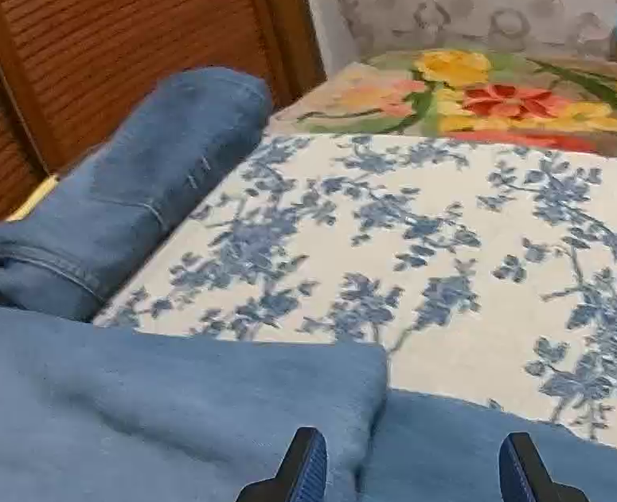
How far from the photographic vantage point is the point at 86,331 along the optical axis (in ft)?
0.776

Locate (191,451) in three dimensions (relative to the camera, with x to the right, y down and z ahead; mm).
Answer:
(-44, 69, 162)

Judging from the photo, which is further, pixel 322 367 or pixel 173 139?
pixel 173 139

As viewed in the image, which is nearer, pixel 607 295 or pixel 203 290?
pixel 607 295

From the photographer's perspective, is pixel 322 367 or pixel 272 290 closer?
pixel 322 367

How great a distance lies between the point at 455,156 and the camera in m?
0.325

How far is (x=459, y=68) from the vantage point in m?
1.182

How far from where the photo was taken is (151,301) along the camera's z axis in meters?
0.299

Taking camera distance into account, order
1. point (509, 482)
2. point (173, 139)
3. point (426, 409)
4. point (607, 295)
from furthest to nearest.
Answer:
1. point (173, 139)
2. point (607, 295)
3. point (426, 409)
4. point (509, 482)

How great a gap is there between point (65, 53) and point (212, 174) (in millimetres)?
666

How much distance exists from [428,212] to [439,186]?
2.8cm

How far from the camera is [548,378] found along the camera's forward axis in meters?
0.177

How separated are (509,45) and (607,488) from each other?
6.663 feet

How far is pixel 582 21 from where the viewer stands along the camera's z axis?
1545mm

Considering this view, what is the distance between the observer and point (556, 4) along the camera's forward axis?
156.4cm

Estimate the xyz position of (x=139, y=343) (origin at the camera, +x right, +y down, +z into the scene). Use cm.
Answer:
(-8.0, 4.0, 21.7)

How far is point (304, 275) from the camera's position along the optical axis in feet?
0.897

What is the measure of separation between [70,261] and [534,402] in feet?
0.921

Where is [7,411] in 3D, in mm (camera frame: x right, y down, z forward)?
(-159, 73, 208)

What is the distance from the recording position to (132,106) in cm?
95.7

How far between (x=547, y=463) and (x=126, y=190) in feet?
1.064

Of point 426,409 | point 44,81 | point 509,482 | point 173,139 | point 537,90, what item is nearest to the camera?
point 509,482

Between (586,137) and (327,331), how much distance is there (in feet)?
2.686
